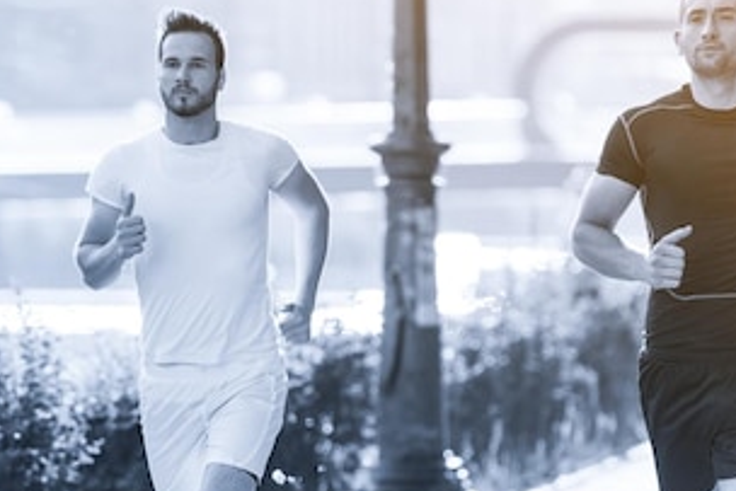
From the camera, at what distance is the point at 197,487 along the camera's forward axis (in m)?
7.98

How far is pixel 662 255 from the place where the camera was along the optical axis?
7165 mm

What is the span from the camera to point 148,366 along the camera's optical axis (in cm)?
802

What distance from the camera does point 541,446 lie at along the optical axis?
16267 mm

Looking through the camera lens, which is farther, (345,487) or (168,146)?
(345,487)

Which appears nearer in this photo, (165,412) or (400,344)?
(165,412)

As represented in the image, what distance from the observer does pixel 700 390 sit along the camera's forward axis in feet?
24.7

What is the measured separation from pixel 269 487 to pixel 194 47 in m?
4.61

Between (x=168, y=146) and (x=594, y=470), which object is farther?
(x=594, y=470)

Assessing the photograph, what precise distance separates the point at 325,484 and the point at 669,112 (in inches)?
227

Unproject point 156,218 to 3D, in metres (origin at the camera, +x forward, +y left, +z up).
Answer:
(7.85, 0.48, 0.06)

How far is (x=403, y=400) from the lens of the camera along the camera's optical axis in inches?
532

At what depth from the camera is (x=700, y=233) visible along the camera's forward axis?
7.41m

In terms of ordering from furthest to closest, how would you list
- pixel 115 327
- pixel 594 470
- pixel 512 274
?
1. pixel 512 274
2. pixel 594 470
3. pixel 115 327

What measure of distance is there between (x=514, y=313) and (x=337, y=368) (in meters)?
3.92

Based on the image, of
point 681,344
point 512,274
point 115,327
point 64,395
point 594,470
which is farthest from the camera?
point 512,274

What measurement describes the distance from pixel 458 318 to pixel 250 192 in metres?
8.74

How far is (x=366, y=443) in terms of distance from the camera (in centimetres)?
1379

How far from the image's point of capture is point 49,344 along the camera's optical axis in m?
11.0

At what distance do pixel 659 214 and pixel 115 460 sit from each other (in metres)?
4.04

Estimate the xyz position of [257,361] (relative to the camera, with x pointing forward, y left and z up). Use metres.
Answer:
(7.96, 0.25, -0.26)

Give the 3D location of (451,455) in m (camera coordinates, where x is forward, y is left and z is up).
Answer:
(14.16, -0.34, -0.85)

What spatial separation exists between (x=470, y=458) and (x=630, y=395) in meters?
3.10
